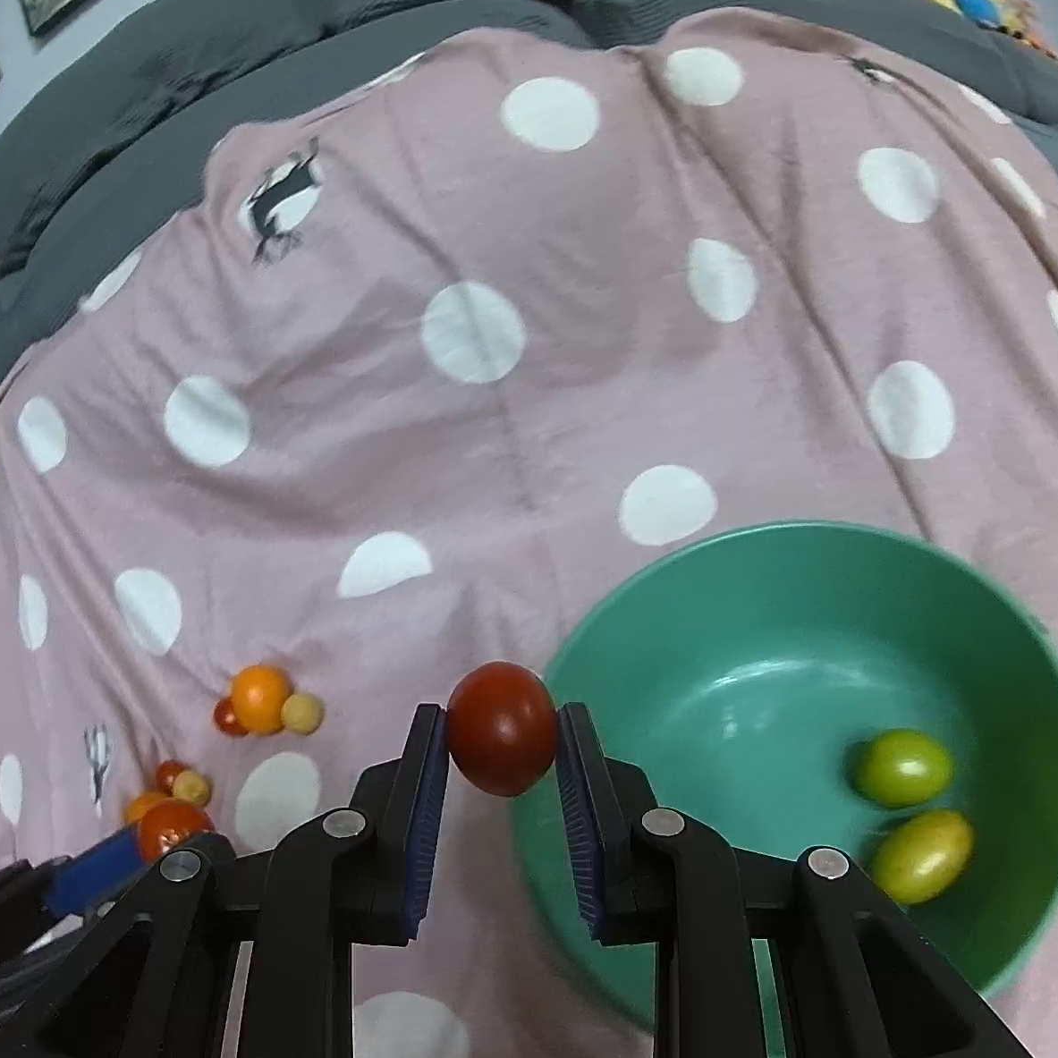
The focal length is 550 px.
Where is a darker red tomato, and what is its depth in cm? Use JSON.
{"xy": [503, 725], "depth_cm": 11.1}
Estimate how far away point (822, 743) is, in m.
0.21
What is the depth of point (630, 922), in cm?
6.7
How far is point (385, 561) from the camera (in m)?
0.39
